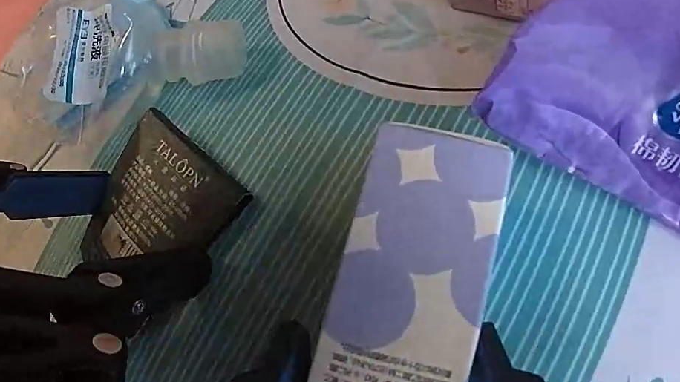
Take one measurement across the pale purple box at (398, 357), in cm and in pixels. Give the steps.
Physical span ≈ 3.5 cm
Edge pixels: (318, 336), (468, 375)
Span in pixels = √((468 − 318)² + (375 − 336)²) = 155 px
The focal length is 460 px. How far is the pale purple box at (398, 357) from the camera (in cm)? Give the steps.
Distance from the camera = focal length × physical span ÷ span in pixels = 460 × 3.5 ÷ 155 = 10.4 cm
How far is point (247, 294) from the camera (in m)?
0.147
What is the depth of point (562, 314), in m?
0.125
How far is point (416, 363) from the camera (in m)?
0.096
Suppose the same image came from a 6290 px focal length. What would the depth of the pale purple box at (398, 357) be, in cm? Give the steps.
Distance from the camera = focal length × physical span ÷ span in pixels = 6290 × 3.5 ÷ 155 = 142.0 cm
